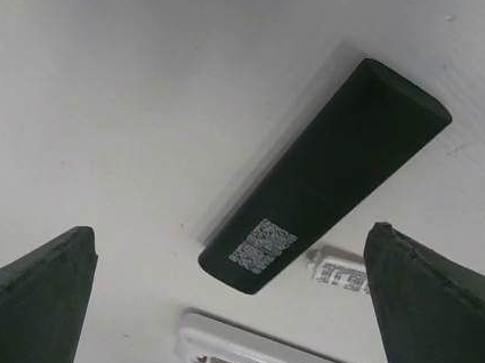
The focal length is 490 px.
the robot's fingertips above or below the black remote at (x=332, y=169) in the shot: below
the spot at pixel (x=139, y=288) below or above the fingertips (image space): below
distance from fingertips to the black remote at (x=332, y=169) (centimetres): 7.0
